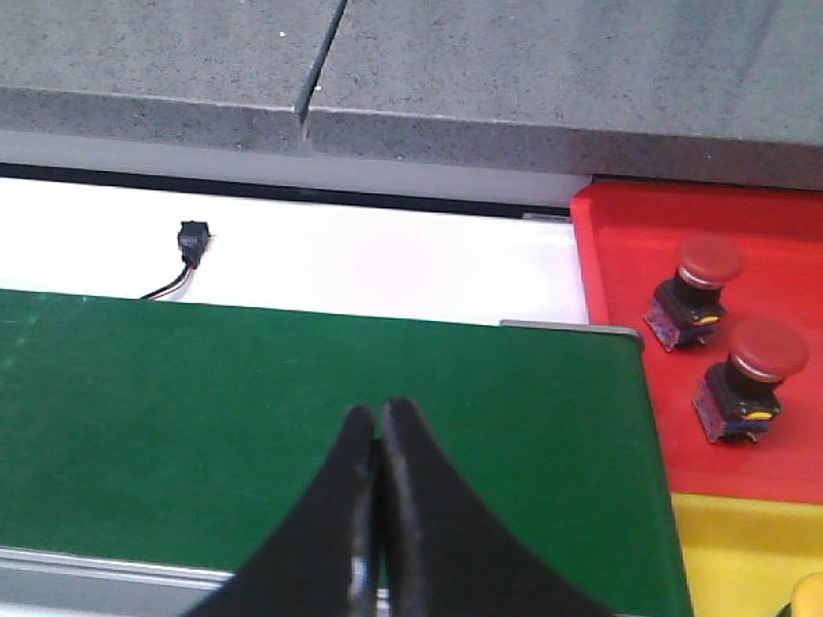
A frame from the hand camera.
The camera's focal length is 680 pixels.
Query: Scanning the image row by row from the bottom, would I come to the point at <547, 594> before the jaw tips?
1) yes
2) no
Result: 1)
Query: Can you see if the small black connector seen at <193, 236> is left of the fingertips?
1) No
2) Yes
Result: 2)
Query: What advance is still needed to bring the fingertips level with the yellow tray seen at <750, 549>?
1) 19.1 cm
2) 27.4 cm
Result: 1)
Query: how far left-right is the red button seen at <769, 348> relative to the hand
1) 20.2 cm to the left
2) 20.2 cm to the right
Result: 2)
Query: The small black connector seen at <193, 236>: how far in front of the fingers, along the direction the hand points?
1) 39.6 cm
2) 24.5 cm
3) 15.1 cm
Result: 1)
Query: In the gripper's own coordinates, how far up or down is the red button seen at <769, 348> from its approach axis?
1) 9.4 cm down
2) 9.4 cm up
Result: 1)
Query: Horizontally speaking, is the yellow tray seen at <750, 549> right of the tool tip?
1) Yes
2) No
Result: 1)
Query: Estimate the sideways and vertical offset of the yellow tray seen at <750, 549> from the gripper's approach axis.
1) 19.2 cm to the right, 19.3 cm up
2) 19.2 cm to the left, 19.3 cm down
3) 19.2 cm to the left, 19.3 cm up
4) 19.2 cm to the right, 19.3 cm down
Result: 4)
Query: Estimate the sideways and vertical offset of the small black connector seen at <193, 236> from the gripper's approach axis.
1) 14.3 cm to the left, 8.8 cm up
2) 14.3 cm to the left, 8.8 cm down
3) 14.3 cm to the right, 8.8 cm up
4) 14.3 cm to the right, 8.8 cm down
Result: 2)
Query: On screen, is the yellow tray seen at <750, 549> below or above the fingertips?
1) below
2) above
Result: 1)
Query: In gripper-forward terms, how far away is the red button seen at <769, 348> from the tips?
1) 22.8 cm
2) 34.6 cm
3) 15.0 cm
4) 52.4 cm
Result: 1)
